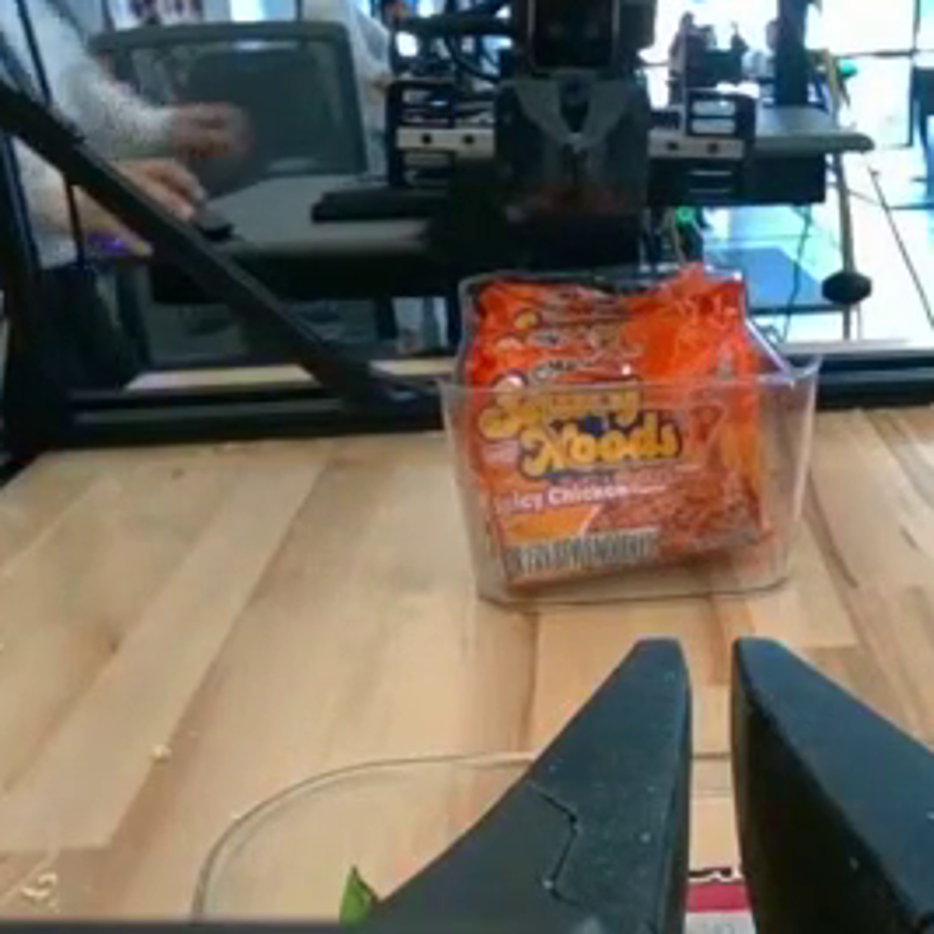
viewer distance to the orange-red Spicy Chicken noodle packet at (606, 428): 0.523 m.
the orange-red Spicy Chicken noodle packet at (606, 428) width: 0.134 m.
